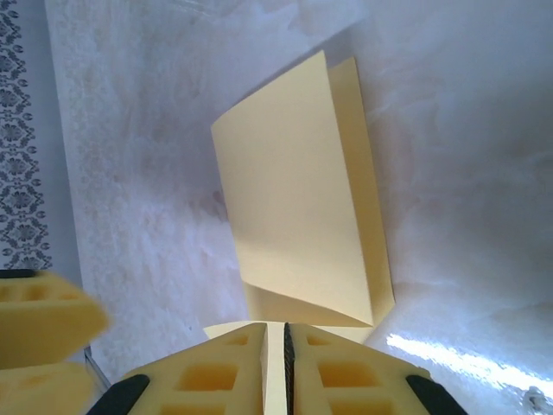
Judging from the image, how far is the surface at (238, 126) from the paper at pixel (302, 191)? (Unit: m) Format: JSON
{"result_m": 0.058}

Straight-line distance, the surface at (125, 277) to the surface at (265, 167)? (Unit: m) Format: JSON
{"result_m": 0.312}

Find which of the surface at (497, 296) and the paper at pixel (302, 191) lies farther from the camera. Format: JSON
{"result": "paper at pixel (302, 191)"}

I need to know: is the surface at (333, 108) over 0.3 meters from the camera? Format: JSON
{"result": false}

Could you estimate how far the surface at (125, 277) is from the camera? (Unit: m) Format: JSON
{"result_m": 0.397}

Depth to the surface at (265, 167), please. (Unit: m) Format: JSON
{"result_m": 0.155}

